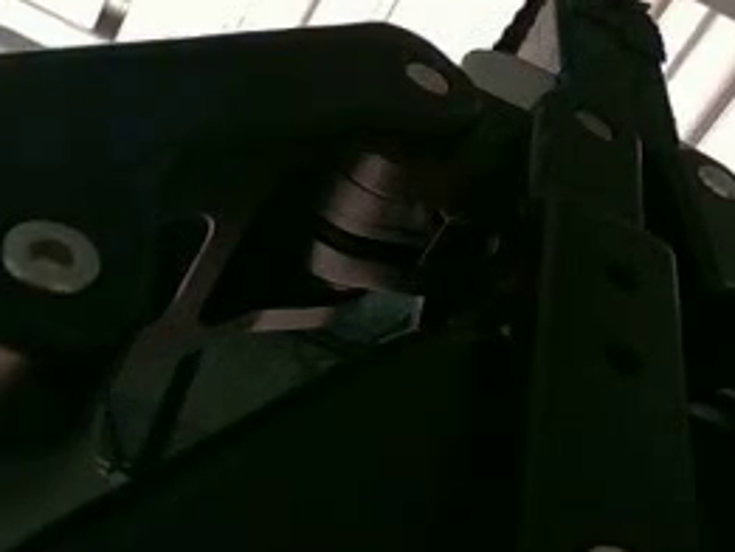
Quick check: how far is point (x=623, y=209) from point (x=381, y=390) (inches)? Reply in plain English.
=> The distance separating point (x=623, y=209) and point (x=381, y=390) is roughly 1.6 inches.
farther from camera: point (x=319, y=139) or point (x=381, y=390)? Reply in plain English.
=> In terms of distance to the camera, between point (x=319, y=139) and point (x=381, y=390) the larger belongs to point (x=319, y=139).
What's the distance to point (x=623, y=119) from the camera position (inches)? Reply in plain English.
=> The camera depth at point (x=623, y=119) is 5.2 inches.
Say the depth of point (x=598, y=277). Report lengths in inches. Reply in plain English.
=> Point (x=598, y=277) lies at roughly 3.8 inches from the camera.
